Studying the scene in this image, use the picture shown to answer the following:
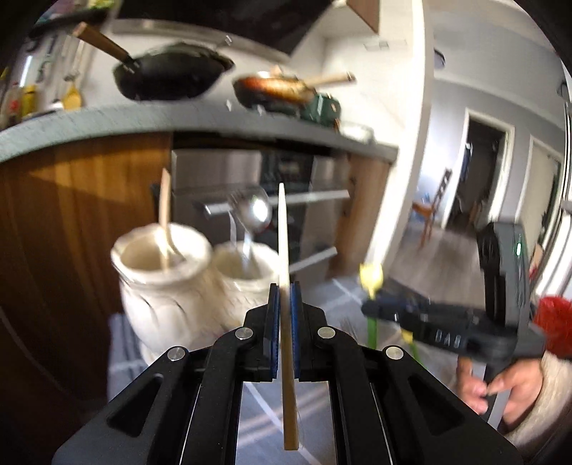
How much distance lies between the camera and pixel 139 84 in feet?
1.174

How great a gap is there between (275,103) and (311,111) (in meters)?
0.490

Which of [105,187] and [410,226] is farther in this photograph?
[410,226]

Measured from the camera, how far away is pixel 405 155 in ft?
3.086

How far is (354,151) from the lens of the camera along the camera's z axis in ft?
2.238

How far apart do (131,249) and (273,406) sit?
21.4cm

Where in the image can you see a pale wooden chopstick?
(286, 322)

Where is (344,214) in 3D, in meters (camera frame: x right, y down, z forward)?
(0.229, -0.086, 0.840)

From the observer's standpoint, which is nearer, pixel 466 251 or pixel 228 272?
pixel 228 272

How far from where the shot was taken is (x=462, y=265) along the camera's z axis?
5.839 ft

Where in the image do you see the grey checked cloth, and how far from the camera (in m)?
(257, 401), 0.190 m

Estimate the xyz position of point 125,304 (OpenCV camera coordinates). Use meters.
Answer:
(-0.141, 0.060, 0.149)

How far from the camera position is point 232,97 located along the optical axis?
0.876m

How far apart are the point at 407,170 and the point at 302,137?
0.738m

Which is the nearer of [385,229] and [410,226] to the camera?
[385,229]

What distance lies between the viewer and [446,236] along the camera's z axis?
2606 mm

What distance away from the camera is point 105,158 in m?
0.246

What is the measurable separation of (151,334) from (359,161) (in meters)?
0.823

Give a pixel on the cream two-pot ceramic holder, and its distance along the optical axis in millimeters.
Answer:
(168, 286), 142 millimeters

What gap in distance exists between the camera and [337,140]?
1.943 ft

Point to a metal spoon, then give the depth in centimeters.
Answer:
(256, 215), 26.1 centimeters
